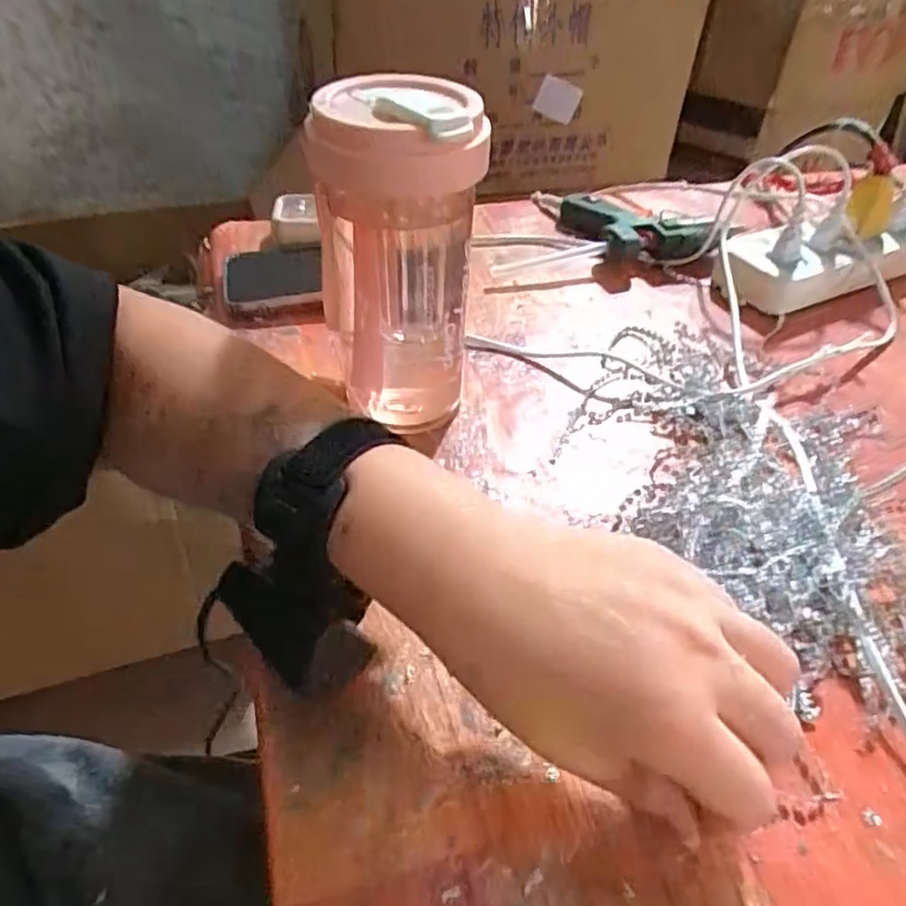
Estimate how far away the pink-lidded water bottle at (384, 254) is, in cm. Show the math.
Opposite edges: (400, 74), (400, 434)
True size ≈ 19.6 cm
Apparent size = 434 - 74 = 360 px
Focal length ≈ 680 px
Distance = focal length × true size / apparent size = 680 × 19.6 / 360 = 37.0 cm
